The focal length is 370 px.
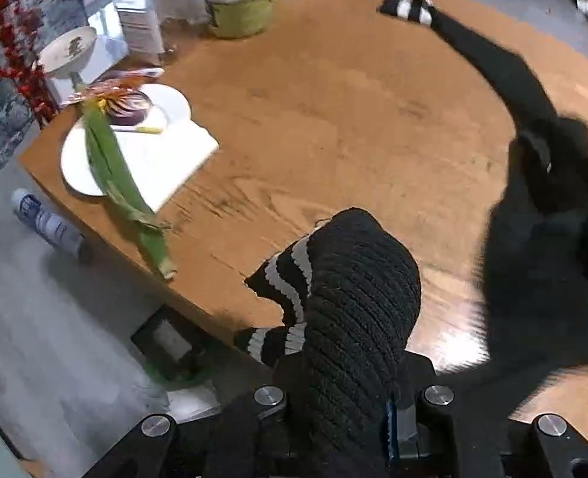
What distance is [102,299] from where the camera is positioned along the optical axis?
72.5 cm

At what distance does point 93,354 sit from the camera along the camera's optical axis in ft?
2.204

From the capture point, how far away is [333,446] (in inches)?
2.63

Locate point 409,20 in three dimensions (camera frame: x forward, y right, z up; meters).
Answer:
(0.473, 0.168, 0.342)

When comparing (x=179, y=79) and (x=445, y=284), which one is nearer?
(x=445, y=284)

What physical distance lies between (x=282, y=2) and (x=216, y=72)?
20.7 cm

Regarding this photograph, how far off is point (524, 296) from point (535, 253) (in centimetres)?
4.7

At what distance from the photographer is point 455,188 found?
1.061ft

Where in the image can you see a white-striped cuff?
(280, 280)

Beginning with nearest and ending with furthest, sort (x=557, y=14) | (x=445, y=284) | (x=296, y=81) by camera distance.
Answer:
1. (x=445, y=284)
2. (x=296, y=81)
3. (x=557, y=14)

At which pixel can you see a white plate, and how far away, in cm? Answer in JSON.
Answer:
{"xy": [79, 164], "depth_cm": 34.7}

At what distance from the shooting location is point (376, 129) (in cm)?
36.2

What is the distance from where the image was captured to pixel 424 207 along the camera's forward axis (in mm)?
316

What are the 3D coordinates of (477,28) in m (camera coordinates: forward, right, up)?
(0.475, 0.293, 0.354)

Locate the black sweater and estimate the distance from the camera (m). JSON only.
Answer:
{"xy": [584, 262], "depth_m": 0.268}

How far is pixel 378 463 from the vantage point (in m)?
0.066

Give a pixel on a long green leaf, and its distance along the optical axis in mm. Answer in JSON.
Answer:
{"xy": [117, 178], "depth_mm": 315}

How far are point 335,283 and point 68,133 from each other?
449mm

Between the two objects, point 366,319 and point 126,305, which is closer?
point 366,319

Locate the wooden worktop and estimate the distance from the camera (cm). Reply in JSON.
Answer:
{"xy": [356, 107], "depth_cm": 37.9}

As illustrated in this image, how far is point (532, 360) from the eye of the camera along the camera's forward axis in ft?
0.795

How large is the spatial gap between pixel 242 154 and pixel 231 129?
0.130 ft
